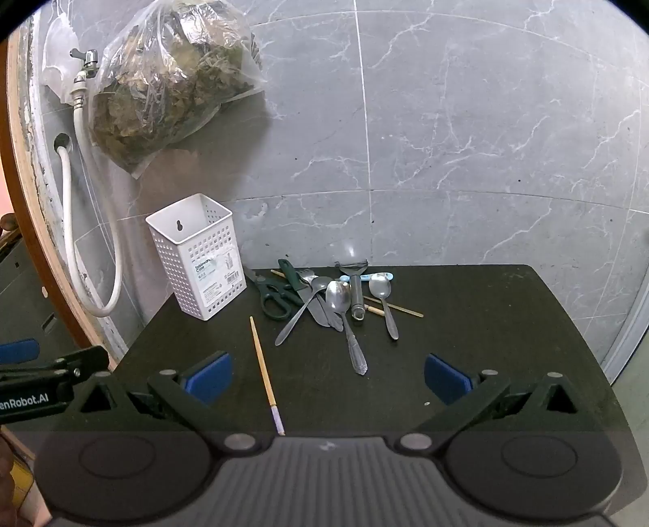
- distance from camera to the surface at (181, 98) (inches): 11.6
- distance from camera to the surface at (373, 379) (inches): 13.2
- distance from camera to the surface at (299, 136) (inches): 17.1
